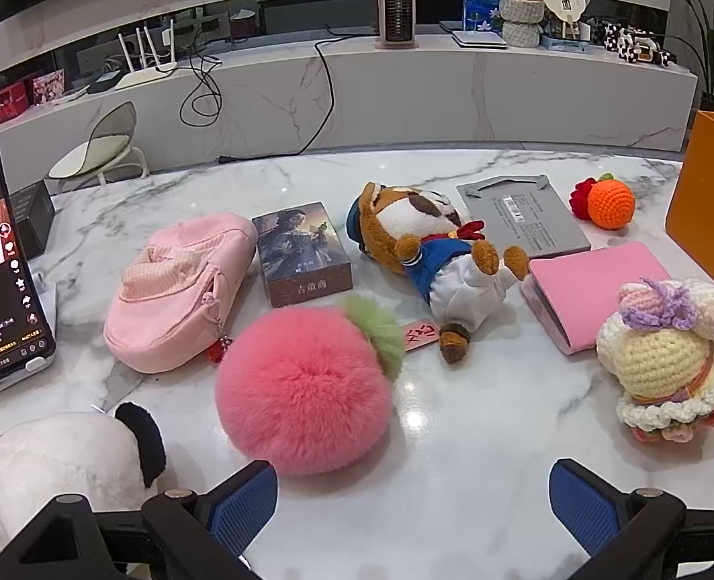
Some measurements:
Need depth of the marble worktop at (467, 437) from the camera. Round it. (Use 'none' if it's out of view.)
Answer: 25 centimeters.
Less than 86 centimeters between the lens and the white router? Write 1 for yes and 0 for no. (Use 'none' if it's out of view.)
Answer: 0
